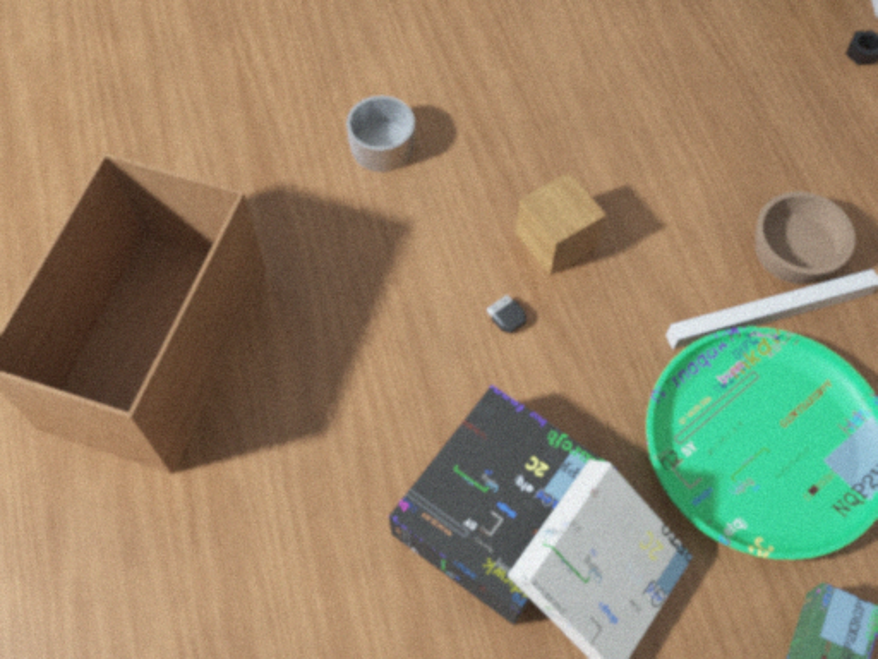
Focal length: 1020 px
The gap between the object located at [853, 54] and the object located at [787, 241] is 16.1cm.
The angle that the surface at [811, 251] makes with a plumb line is 90 degrees.
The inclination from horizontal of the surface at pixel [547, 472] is 0 degrees.
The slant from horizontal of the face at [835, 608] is 0 degrees.
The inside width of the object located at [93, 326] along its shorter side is 9.8cm.
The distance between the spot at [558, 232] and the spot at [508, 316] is 7.0cm.
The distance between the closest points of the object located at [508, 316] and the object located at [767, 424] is 10.3cm.
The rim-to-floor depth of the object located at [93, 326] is 10.2cm.
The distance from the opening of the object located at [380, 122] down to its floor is 2.8cm.
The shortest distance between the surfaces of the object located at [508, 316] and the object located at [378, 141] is 14.3cm.
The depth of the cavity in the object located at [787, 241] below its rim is 1.9cm.
